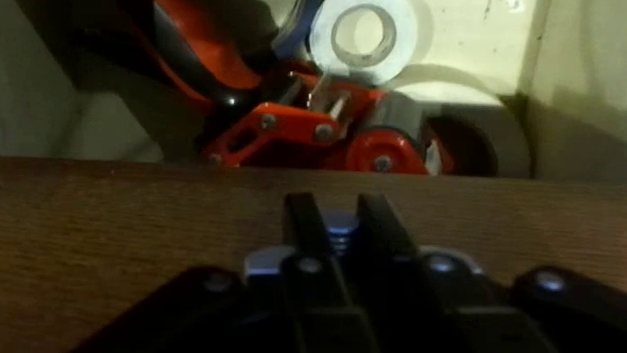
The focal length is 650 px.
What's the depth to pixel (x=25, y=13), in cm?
Around 30.5 cm.
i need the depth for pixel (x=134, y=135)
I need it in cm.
It's 41.7 cm away.
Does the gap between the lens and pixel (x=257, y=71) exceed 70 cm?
no
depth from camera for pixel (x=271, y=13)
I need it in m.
Estimated at 0.386 m.
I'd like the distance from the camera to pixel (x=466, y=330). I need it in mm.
Pixel (x=466, y=330) sits about 105 mm away.
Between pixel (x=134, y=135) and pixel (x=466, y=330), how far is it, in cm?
Close to 34.6 cm.
